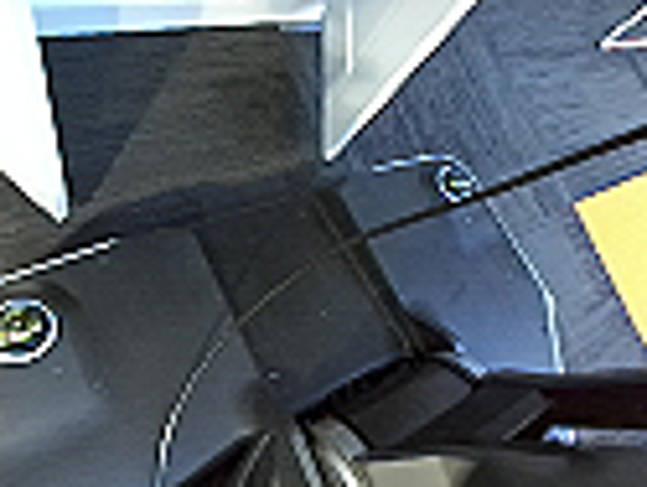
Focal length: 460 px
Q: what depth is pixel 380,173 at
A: Depth: 0.63 m.
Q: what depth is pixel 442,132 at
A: Depth: 1.09 m.
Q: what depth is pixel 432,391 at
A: Depth: 0.42 m.
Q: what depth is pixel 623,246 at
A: Depth: 1.23 m.
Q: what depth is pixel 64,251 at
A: Depth: 0.67 m.
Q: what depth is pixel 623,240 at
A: Depth: 1.24 m.
